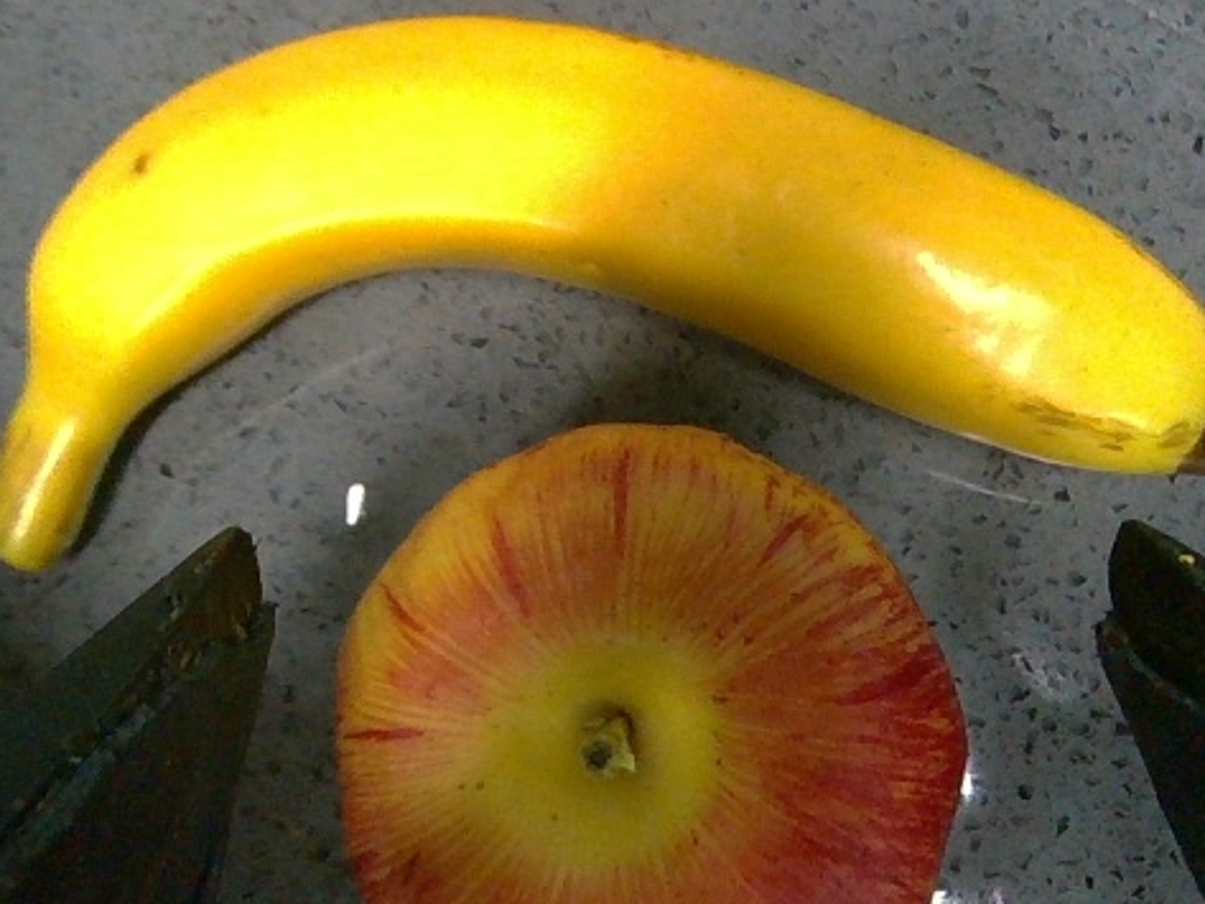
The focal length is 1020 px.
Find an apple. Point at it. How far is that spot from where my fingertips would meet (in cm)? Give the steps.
Where the fingertips would meet: pixel (661, 540), depth ~ 10.2 cm
Apple: pixel (650, 683), depth ~ 9.6 cm
Forward = object depth - fingertip depth = 9.6 - 10.2 = -0.6 cm
Right of the fingertips ~ -0.1 cm
Down from the fingertips ~ 1.2 cm
Distance = sqrt(forward**2 + right**2 + down**2) = sqrt((-0.6)**2 + (-0.1)**2 + 1.2**2) = 1.3 cm
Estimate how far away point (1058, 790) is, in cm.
14.4
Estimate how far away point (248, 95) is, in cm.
15.7
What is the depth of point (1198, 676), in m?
0.09
